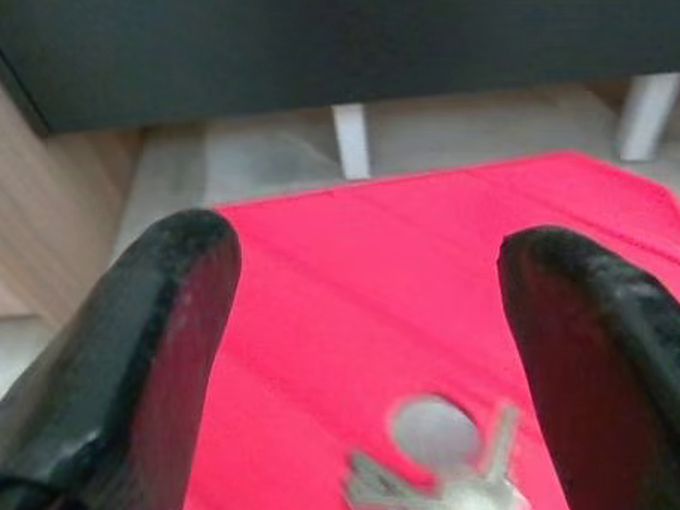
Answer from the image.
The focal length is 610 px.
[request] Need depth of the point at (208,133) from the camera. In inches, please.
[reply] 42.0 in
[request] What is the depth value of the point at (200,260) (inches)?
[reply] 3.1 in
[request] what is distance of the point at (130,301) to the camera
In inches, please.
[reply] 2.6 in
